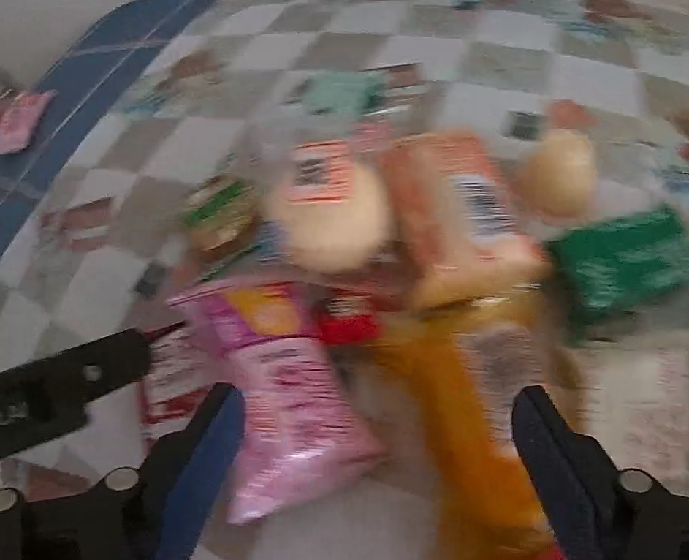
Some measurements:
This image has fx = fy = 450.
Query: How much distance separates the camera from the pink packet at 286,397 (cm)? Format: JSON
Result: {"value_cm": 15.9}
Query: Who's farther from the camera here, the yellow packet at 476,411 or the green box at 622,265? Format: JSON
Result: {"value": "green box"}
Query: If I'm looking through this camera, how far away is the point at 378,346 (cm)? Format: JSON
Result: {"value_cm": 18.8}
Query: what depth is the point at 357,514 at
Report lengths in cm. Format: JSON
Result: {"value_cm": 16.7}
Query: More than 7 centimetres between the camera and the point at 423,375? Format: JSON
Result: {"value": true}
